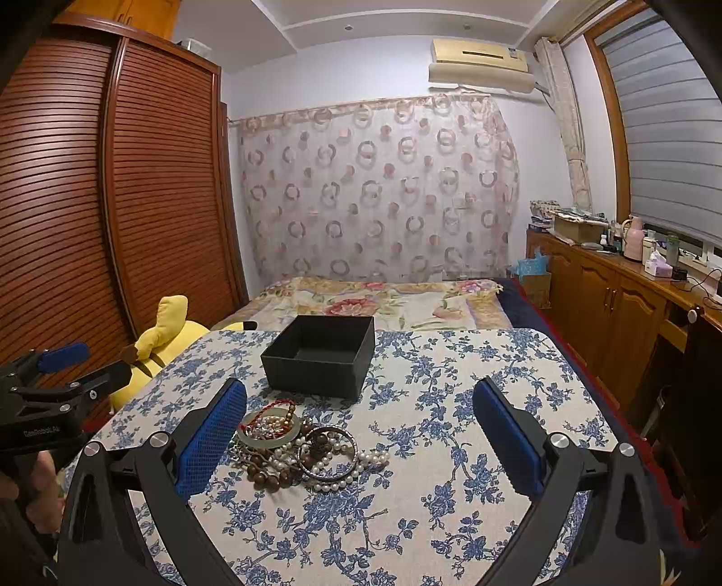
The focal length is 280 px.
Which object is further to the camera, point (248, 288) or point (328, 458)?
point (248, 288)

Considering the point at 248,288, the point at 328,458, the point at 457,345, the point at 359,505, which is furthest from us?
the point at 248,288

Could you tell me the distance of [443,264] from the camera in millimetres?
2196

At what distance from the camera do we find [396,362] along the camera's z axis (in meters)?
0.406

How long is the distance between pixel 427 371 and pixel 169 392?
40.5 cm

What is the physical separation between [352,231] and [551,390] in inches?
80.91

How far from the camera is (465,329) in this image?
1.047 m

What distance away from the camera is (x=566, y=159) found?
1641 mm

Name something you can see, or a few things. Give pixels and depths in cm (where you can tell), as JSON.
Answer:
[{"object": "tablecloth", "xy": [451, 387], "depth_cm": 33.9}, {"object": "bed", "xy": [383, 301], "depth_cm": 137.5}, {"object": "black box", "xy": [322, 358]}, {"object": "table", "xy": [451, 519], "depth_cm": 17.3}]

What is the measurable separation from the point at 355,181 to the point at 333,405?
204.3 centimetres

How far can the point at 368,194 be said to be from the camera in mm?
2077

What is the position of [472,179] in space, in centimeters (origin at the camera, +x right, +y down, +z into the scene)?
(88.4, -97.6, 189.9)

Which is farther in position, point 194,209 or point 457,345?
point 194,209

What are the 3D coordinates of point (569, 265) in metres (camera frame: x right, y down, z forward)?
(1.332, -0.246, 1.387)

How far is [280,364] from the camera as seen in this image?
341 mm

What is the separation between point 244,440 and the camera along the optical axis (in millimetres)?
251

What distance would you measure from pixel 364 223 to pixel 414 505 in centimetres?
213.7

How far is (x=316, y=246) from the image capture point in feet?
7.477
